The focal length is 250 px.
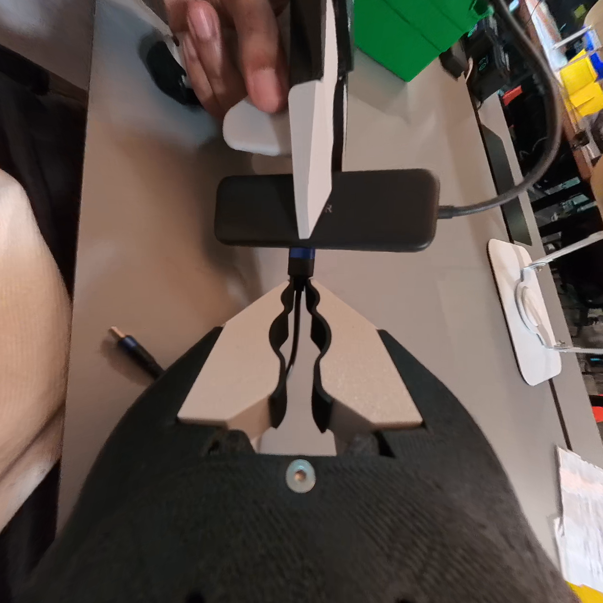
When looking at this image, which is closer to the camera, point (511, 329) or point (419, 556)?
point (419, 556)

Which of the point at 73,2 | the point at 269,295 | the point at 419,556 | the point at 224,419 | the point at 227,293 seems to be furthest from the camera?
the point at 73,2

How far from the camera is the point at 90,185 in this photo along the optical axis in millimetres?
140

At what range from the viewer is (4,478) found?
13.7 centimetres

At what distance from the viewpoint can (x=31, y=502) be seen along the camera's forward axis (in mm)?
142

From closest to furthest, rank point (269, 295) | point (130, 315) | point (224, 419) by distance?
point (224, 419)
point (269, 295)
point (130, 315)

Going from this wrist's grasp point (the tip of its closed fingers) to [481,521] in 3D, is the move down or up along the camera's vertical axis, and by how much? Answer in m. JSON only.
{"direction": "down", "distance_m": 0.053}

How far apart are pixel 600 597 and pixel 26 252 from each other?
0.49 m

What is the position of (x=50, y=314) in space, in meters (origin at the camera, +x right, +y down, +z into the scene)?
(-0.156, 0.008, 0.157)

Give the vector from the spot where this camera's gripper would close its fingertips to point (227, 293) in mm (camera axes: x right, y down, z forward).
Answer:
(-49, 9, 14)

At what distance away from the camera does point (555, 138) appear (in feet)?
0.37

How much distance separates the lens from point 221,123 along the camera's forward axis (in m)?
0.19

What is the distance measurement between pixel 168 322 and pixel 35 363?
0.274 ft

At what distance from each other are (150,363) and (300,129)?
13.6 cm

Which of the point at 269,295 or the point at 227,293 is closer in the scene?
the point at 269,295

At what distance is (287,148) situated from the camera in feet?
0.41

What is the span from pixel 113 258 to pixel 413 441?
161 millimetres

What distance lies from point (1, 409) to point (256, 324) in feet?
0.52

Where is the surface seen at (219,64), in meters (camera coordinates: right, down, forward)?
(-0.044, -0.128, 0.136)

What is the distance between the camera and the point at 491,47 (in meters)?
0.50

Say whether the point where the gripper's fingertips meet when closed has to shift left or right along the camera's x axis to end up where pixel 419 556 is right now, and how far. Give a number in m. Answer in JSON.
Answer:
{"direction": "right", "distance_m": 0.019}

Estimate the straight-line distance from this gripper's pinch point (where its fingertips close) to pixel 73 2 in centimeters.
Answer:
90.3

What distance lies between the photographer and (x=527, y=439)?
32.7 cm

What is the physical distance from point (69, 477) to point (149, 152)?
0.18 meters

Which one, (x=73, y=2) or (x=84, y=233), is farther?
(x=73, y=2)

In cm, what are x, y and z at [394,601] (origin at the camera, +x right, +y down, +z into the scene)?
(1.4, 4.4, 3.7)

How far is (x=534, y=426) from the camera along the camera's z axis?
34.4 cm
